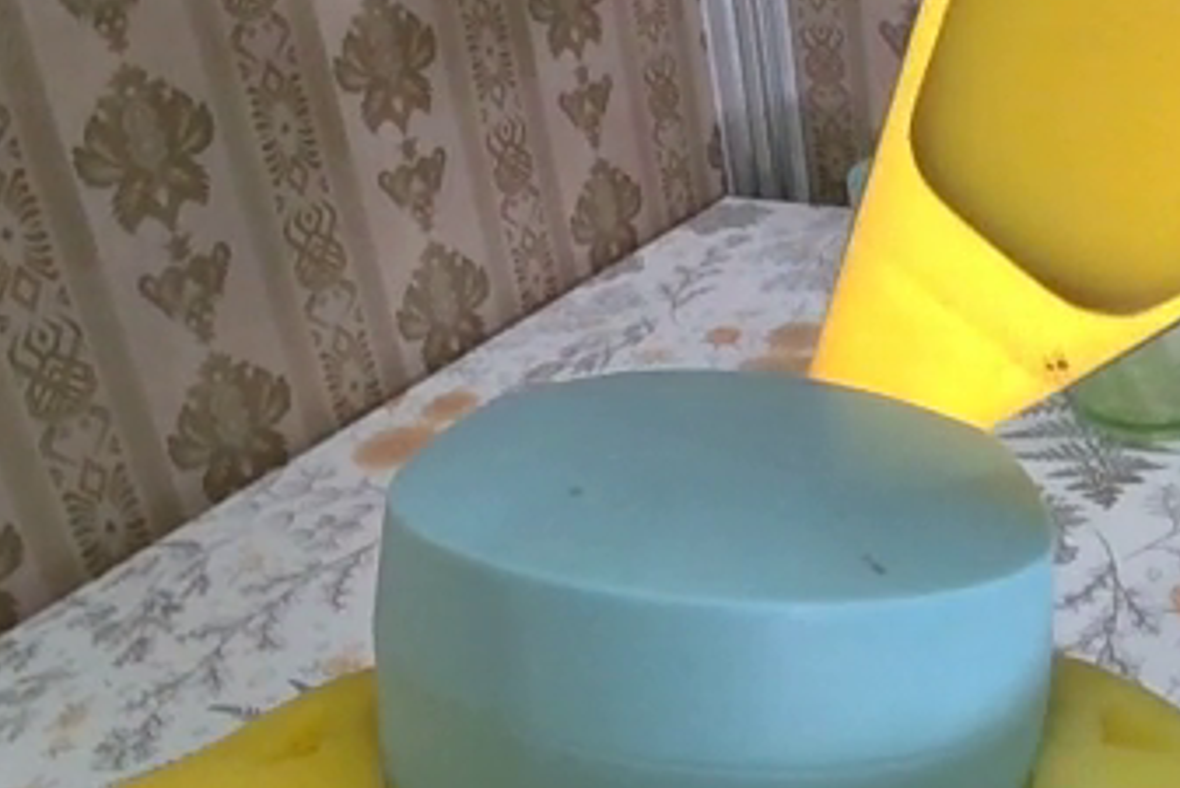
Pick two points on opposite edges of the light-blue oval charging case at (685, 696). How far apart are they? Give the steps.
Real size ≈ 3.5 cm
Endpoints: (379, 696), (1048, 696)
Size in the image = 1048 − 379 = 669 px
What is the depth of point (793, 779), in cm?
6.2
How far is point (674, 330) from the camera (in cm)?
72.5
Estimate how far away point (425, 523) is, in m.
0.070
